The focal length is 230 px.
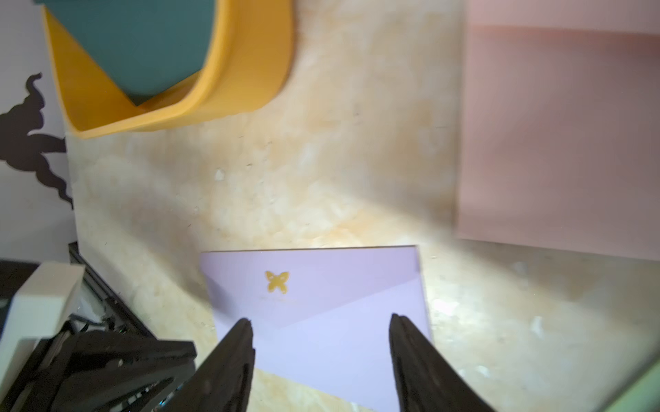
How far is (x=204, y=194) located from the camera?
0.234 metres

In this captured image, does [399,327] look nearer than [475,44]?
Yes

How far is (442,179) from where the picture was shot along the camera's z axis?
0.124m

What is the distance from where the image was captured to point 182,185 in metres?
0.252

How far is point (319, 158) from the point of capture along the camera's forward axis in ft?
0.527

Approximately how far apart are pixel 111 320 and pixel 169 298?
202mm

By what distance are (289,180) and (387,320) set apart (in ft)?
0.370

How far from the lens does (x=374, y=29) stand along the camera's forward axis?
131 millimetres

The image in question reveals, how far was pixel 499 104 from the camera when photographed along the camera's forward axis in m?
0.108

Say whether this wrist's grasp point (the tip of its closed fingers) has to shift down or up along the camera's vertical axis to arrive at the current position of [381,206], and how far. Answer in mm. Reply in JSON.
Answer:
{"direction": "up", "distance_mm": 46}

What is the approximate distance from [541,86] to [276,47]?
0.135 metres

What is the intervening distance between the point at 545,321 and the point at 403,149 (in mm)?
103

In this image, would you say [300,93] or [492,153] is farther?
[300,93]

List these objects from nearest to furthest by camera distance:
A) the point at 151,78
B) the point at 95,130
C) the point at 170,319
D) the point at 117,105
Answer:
the point at 95,130 → the point at 151,78 → the point at 117,105 → the point at 170,319

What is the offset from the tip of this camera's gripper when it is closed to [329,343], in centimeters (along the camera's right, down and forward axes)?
(0.5, 5.4, 8.3)

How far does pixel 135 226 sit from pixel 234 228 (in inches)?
8.36

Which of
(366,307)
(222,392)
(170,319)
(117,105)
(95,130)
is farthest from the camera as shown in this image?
(170,319)

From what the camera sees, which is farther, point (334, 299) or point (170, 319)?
point (170, 319)

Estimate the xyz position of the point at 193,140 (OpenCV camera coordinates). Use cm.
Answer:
(-12.8, -5.3, 23.0)

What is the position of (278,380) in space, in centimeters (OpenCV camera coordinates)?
(-4.1, 15.9, 21.6)

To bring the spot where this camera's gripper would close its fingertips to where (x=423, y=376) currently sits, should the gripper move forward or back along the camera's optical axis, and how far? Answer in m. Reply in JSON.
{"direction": "back", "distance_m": 0.025}

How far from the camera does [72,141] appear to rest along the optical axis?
41.5 cm

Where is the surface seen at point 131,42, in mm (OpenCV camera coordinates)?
(-161, -122, 195)

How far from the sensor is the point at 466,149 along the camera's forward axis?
11.7 cm

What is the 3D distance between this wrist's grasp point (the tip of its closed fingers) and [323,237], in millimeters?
77

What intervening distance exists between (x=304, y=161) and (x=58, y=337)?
0.236 metres

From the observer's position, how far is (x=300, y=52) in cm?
15.7
